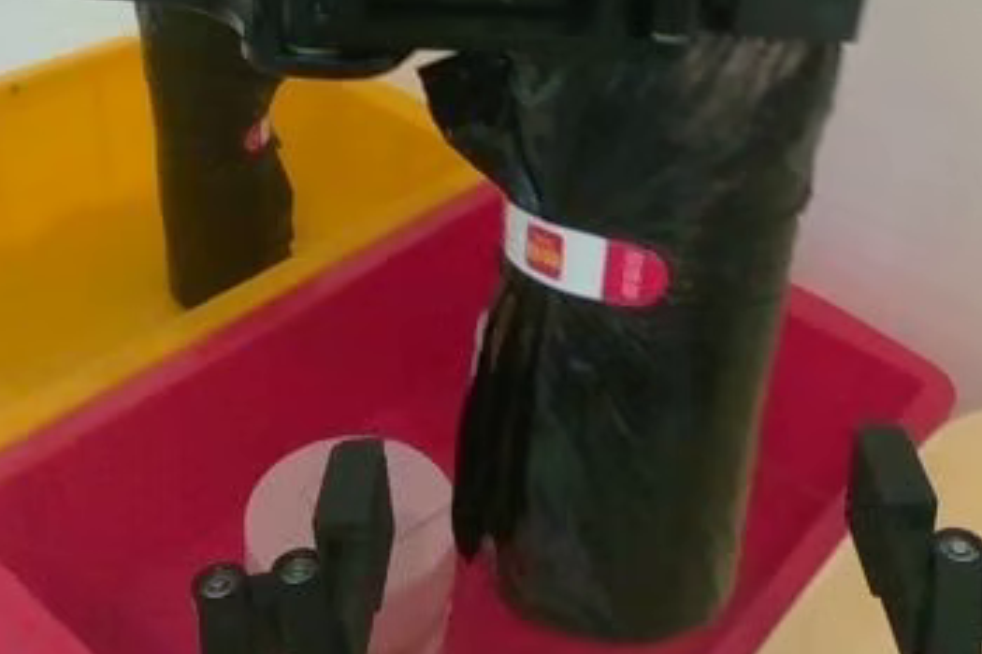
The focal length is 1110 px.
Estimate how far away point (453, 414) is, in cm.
41.7
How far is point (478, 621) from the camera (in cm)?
34.0
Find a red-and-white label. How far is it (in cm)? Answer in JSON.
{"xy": [587, 259], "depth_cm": 16.8}
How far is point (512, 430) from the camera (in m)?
0.19
